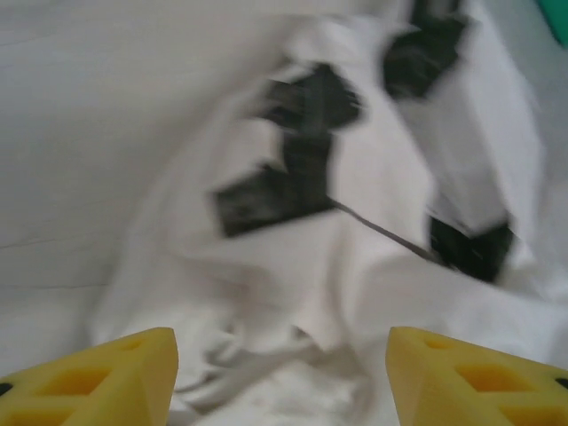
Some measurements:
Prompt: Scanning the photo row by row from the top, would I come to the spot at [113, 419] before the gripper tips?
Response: No.

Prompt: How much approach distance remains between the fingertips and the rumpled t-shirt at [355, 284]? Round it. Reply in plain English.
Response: The forward distance from the fingertips along the gripper's pointing direction to the rumpled t-shirt at [355, 284] is 7 centimeters.

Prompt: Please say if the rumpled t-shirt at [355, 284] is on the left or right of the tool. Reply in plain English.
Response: Relative to the gripper, the rumpled t-shirt at [355, 284] is on the right.

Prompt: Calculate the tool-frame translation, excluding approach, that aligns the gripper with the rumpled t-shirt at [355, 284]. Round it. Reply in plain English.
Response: To center the rumpled t-shirt at [355, 284] on the tool axis, the gripper moves 4 centimeters to the right and 4 centimeters down.

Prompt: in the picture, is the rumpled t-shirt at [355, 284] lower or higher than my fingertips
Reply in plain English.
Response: The rumpled t-shirt at [355, 284] is higher in the picture.

